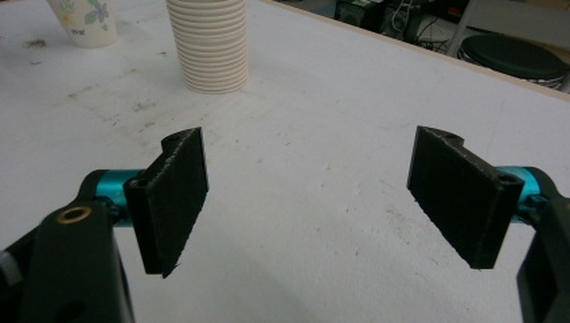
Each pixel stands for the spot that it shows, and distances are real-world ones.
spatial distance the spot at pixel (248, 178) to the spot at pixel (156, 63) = 21.3 cm.
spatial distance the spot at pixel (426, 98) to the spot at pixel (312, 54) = 15.4 cm.
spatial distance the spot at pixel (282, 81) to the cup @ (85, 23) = 24.3 cm.
